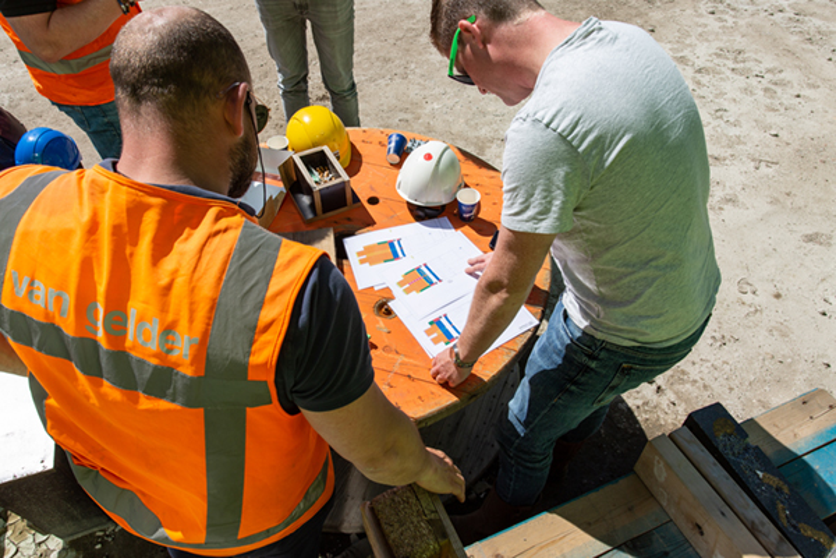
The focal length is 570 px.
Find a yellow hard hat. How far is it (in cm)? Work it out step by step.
Location: (319, 133)
Opposite edges: (290, 119), (350, 148)
Span in pixels = √((350 - 290)² + (148 - 119)²) = 67 px
True span ≈ 20.7 cm
Distance = focal length · true span / span in pixels = 570 · 20.7 / 67 = 176.1 cm
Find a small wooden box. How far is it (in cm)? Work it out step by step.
Location: (318, 183)
Opposite edges: (291, 156), (343, 209)
Span in pixels = √((343 - 291)² + (209 - 156)²) = 74 px
True span ≈ 22.2 cm
Distance = focal length · true span / span in pixels = 570 · 22.2 / 74 = 171.0 cm
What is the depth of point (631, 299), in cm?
119.2
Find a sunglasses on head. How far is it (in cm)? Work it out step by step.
Location: (453, 59)
Opposite edges: (459, 81), (468, 17)
Span in pixels = √((468 - 459)² + (81 - 17)²) = 65 px
True span ≈ 15.3 cm
Distance = focal length · true span / span in pixels = 570 · 15.3 / 65 = 134.2 cm
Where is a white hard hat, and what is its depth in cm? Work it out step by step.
Location: (429, 175)
Opposite edges: (406, 200), (453, 152)
Span in pixels = √((453 - 406)² + (200 - 152)²) = 67 px
True span ≈ 19.7 cm
Distance = focal length · true span / span in pixels = 570 · 19.7 / 67 = 167.6 cm
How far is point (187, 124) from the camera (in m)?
0.95
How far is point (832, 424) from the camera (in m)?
1.55
